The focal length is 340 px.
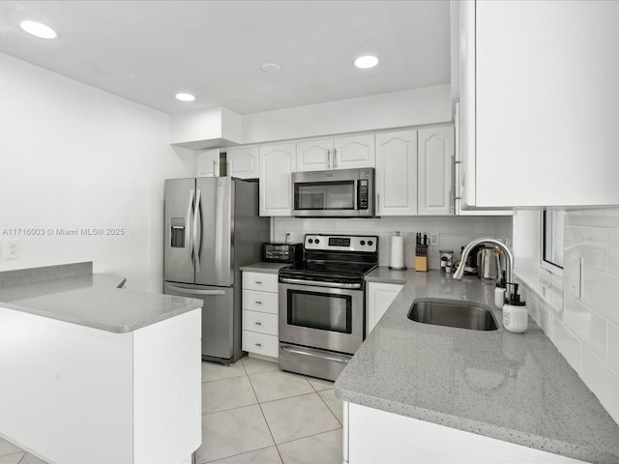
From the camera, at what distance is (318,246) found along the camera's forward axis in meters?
3.42

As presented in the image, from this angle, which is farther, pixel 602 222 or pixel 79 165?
pixel 79 165

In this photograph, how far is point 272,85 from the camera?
8.71 ft

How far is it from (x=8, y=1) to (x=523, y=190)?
2.38 metres

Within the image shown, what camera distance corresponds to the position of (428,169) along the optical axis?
9.12ft

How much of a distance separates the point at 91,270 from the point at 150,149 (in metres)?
1.22

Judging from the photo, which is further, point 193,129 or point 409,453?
point 193,129

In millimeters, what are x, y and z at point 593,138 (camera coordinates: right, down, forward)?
(559, -184, 668)

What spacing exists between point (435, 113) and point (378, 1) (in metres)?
1.24

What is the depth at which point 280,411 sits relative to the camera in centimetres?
234

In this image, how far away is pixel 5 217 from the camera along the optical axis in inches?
84.4

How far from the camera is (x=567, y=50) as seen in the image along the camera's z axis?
2.21 feet

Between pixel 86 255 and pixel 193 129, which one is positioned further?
pixel 193 129

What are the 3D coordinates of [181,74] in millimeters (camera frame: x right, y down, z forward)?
(-933, -1144, 2469)

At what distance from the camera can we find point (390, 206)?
292cm

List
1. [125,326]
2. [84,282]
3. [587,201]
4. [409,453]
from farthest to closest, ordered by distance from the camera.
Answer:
1. [84,282]
2. [125,326]
3. [409,453]
4. [587,201]

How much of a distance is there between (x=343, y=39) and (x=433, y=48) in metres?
0.57

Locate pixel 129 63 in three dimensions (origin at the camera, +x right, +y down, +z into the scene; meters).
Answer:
(-1.22, -1.14, 2.29)

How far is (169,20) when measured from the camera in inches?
71.1

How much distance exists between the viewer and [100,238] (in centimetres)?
274

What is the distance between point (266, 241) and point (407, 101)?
1.92 meters

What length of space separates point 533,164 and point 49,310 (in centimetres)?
190

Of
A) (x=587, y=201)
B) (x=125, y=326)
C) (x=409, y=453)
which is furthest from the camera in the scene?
(x=125, y=326)
